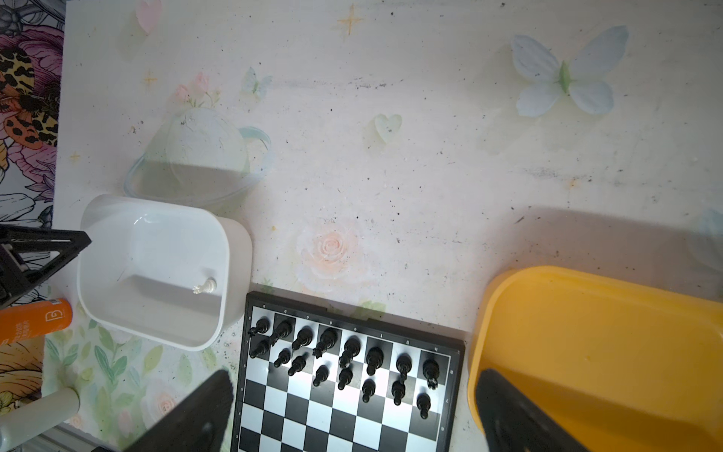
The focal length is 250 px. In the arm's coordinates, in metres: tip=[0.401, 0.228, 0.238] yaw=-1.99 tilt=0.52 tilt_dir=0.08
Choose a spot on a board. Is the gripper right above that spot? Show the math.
Board: at (290, 415)
Where the gripper would land: (399, 279)
Gap right in the picture ≈ -0.141 m
Gap up in the picture ≈ -0.171 m
Picture right, in the arm's axes = (cos(yaw), sin(yaw)) = (cos(-1.99), sin(-1.99)) = (-0.407, -0.913)
Picture up, in the arm's axes = (-sin(yaw), cos(yaw)) = (0.913, -0.407)
Move = gap right * picture right + gap up * picture up = -0.141 * (-0.407, -0.913) + (-0.171) * (0.913, -0.407) = (-0.099, 0.198) m
Target = tip + move = (0.401, 0.228) + (-0.099, 0.198) = (0.302, 0.426) m
Length of the move = sqrt((-0.099)^2 + 0.198^2) = 0.221 m
Lined up (within 0.02 m)? 0.221 >= 0.02, so no
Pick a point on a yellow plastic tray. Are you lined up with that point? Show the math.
Yellow plastic tray: at (608, 349)
Where the gripper would land: (399, 279)
Gap right in the picture ≈ 0.212 m
Gap up in the picture ≈ -0.059 m
Picture right, in the arm's axes = (cos(yaw), sin(yaw)) = (cos(-1.99), sin(-1.99)) = (-0.407, -0.913)
Picture up, in the arm's axes = (-sin(yaw), cos(yaw)) = (0.913, -0.407)
Move = gap right * picture right + gap up * picture up = 0.212 * (-0.407, -0.913) + (-0.059) * (0.913, -0.407) = (-0.140, -0.170) m
Target = tip + move = (0.401, 0.228) + (-0.140, -0.170) = (0.261, 0.058) m
Length of the move = sqrt((-0.140)^2 + (-0.170)^2) = 0.220 m
Lined up (within 0.02 m)? 0.220 >= 0.02, so no
